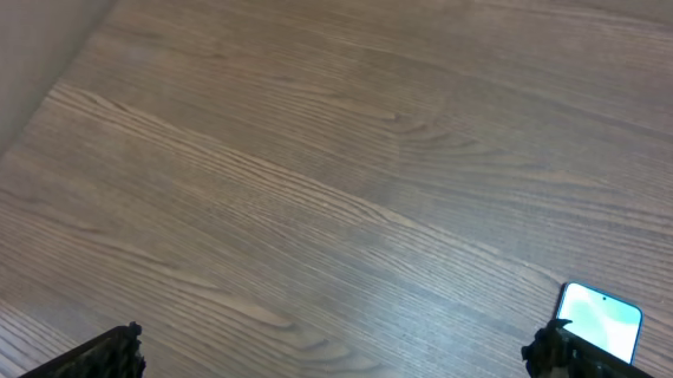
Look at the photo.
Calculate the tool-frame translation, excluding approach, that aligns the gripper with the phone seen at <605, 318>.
You'd move 28.8 cm to the right and 19.6 cm down.
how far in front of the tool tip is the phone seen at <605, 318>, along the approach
Around 23.3 cm forward.
